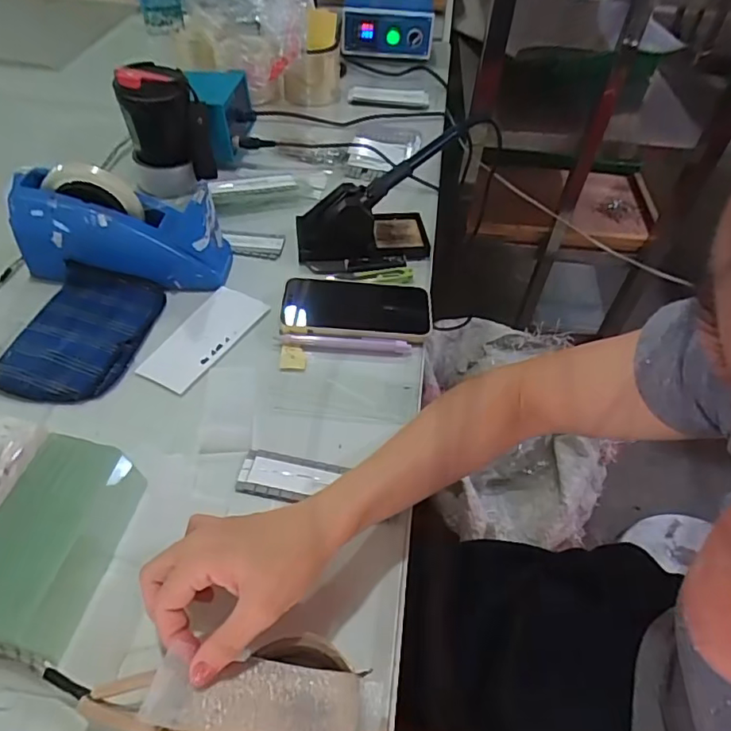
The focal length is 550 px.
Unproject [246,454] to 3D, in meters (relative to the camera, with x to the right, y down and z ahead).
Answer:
(-0.104, 0.078, 0.485)

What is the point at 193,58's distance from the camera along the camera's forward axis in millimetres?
862

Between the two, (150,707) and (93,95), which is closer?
(150,707)

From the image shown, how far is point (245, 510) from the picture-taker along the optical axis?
0.45 metres

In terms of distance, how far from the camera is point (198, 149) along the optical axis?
2.256 ft

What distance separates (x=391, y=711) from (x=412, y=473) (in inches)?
6.11

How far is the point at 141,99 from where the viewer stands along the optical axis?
626 mm

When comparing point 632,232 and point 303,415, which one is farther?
point 632,232

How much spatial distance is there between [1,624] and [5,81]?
0.84 metres

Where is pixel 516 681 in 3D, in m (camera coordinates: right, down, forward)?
(0.123, 0.257, 0.450)

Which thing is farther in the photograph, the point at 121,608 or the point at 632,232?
the point at 632,232

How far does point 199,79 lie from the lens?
77.2cm

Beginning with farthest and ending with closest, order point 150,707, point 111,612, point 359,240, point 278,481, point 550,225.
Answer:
1. point 550,225
2. point 359,240
3. point 278,481
4. point 111,612
5. point 150,707

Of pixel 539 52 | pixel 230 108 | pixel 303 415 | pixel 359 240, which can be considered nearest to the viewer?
pixel 303 415

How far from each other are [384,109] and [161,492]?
2.545 ft

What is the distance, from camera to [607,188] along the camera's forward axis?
5.096 feet

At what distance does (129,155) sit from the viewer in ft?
2.36

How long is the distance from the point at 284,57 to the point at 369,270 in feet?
1.35

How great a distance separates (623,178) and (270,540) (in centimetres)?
158.7

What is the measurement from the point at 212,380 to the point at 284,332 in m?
0.09

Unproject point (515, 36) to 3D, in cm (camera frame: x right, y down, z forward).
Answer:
(30.5, -67.1, 112.7)

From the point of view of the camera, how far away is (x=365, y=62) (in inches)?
39.79

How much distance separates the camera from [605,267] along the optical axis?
144.0cm
